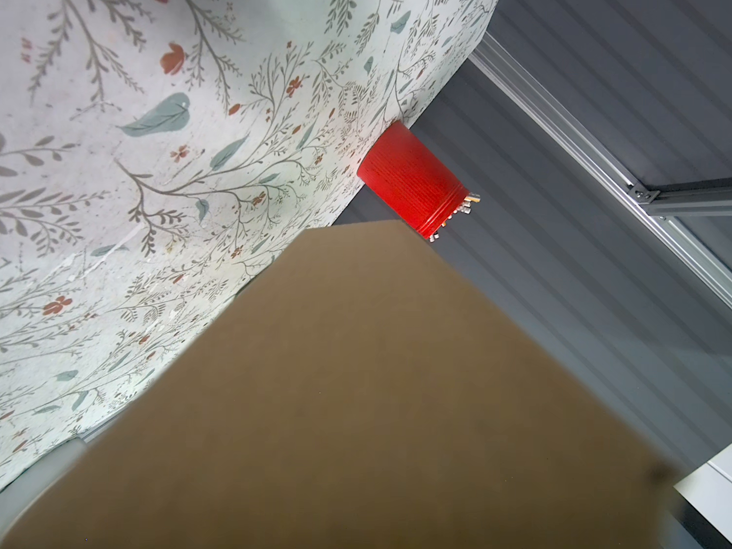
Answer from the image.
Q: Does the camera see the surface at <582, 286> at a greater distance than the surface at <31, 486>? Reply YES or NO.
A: YES.
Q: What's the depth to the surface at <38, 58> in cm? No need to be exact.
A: 9
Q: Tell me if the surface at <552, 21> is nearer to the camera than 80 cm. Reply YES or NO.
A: YES.
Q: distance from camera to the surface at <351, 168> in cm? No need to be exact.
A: 50
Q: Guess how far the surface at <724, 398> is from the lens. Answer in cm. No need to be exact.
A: 75
